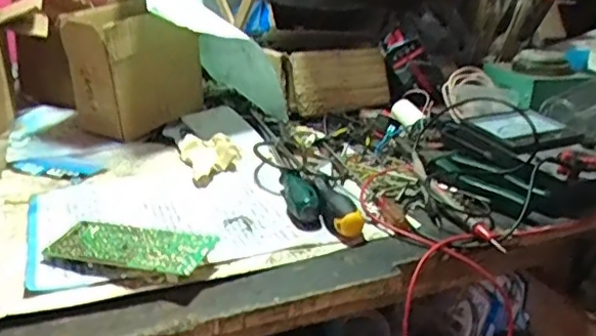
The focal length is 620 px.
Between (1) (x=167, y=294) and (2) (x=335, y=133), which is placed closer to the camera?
(1) (x=167, y=294)

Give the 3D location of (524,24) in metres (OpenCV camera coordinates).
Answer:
(0.297, -0.188, 0.812)

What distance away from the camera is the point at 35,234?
56.8 cm

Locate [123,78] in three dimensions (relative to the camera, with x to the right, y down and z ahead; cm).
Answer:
(-20.2, -10.4, 71.9)

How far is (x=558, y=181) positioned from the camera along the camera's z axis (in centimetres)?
62.3

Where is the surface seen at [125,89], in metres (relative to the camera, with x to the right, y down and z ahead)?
(-0.202, -0.092, 0.727)

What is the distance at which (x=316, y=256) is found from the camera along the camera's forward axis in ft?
1.76

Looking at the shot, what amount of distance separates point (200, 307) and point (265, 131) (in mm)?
359

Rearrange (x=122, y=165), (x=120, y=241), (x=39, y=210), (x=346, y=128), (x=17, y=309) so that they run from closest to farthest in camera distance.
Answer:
(x=17, y=309), (x=120, y=241), (x=39, y=210), (x=122, y=165), (x=346, y=128)

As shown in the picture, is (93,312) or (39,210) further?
(39,210)

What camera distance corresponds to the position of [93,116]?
2.513 feet

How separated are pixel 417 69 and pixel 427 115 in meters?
0.06

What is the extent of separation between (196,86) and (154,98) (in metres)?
0.07

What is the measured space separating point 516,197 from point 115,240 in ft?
1.27

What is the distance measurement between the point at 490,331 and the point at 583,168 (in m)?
0.20

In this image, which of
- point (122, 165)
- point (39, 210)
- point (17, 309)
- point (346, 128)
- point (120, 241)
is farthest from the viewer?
point (346, 128)

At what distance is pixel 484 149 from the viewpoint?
68.6cm

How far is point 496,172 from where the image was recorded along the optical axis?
660mm

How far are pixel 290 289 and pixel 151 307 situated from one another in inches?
4.21

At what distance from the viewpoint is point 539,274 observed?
2.184ft

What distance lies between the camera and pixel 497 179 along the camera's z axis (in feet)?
2.12

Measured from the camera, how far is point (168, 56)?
75.4 cm

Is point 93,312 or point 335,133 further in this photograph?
point 335,133
